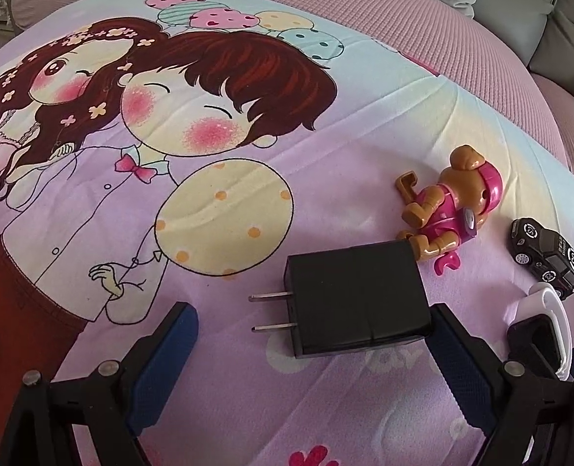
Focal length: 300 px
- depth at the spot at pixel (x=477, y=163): 13.5 centimetres
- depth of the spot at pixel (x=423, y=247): 12.5 centimetres
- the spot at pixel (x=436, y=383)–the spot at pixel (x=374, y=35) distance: 34.2 centimetres
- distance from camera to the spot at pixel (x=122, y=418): 5.5 centimetres
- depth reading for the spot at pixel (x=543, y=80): 51.5 centimetres
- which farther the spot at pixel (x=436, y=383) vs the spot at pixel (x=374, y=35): The spot at pixel (x=374, y=35)
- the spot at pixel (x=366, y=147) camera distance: 16.9 centimetres
